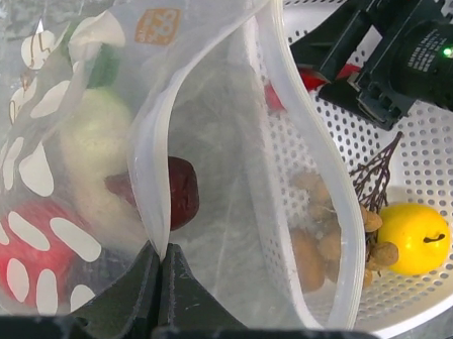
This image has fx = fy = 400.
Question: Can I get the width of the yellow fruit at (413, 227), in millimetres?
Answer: 74 mm

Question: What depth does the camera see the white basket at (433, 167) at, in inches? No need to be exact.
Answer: 17 in

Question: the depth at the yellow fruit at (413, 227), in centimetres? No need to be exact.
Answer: 40 cm

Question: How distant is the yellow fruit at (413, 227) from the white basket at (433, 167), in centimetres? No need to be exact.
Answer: 8 cm

